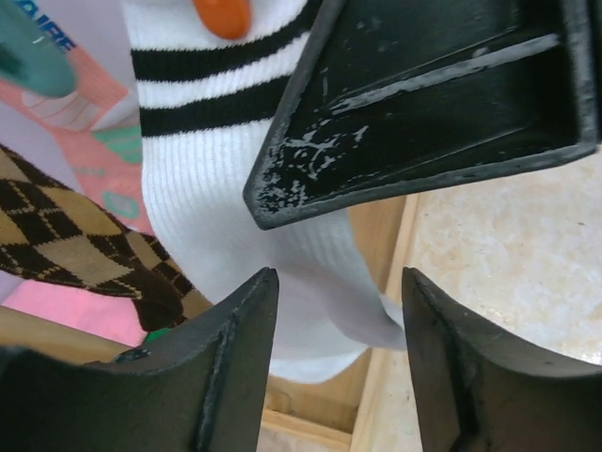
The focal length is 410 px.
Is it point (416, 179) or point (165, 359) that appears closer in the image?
point (165, 359)

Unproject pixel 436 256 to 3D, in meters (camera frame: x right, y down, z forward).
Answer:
(0.166, 0.037, 0.483)

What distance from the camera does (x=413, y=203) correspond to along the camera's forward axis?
18.33 inches

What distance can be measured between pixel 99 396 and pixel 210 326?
0.152ft

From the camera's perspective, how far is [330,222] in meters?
0.12

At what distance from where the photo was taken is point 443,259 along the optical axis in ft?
1.57

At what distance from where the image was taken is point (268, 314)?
0.13m

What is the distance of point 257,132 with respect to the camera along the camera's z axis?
11.8 centimetres

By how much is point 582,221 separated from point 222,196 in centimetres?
48.5

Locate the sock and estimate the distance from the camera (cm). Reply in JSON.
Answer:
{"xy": [197, 180], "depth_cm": 13.0}

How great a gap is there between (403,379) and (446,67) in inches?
16.12

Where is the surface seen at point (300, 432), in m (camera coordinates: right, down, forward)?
(0.000, 0.217, 0.427)

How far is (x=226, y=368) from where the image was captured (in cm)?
8.1

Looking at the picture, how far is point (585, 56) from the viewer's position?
6.9cm

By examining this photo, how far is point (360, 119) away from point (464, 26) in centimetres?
2.8

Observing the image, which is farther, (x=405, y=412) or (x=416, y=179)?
(x=405, y=412)

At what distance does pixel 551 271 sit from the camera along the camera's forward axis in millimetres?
439

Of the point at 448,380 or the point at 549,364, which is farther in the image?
the point at 448,380
